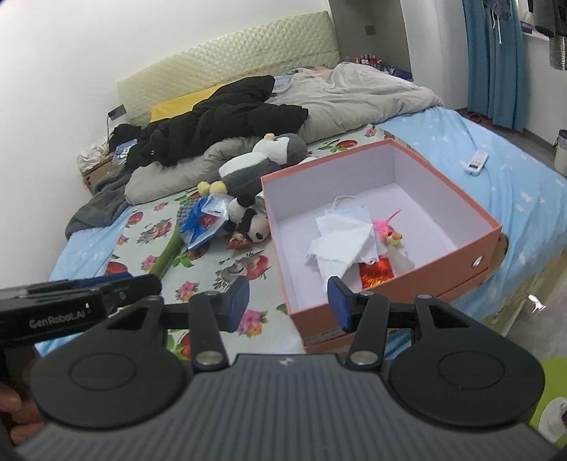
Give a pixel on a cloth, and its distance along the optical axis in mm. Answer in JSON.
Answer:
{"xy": [342, 241], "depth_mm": 449}

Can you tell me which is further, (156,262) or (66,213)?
(66,213)

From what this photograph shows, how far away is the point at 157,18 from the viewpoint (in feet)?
4.886

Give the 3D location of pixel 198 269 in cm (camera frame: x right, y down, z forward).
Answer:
(-20.0, 11.1, 55.8)

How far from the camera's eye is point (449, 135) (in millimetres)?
726

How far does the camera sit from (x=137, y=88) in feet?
5.621

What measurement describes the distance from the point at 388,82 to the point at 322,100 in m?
0.436

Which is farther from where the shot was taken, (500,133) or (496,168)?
(500,133)

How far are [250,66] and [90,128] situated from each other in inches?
57.21

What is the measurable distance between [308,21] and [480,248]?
7.115 ft

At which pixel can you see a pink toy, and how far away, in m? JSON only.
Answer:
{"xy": [388, 232], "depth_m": 0.456}

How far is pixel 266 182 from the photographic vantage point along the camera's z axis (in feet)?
1.805

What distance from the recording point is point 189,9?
151.7 cm

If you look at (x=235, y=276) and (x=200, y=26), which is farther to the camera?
(x=200, y=26)

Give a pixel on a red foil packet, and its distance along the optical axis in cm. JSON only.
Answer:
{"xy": [375, 271], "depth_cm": 42.0}

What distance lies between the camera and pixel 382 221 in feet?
1.685

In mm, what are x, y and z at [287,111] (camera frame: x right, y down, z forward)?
(-3, -346, 796)

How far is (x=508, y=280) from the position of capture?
0.349 meters

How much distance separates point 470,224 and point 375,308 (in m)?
0.371

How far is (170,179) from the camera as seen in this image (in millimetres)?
876

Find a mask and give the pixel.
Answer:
[349,212]
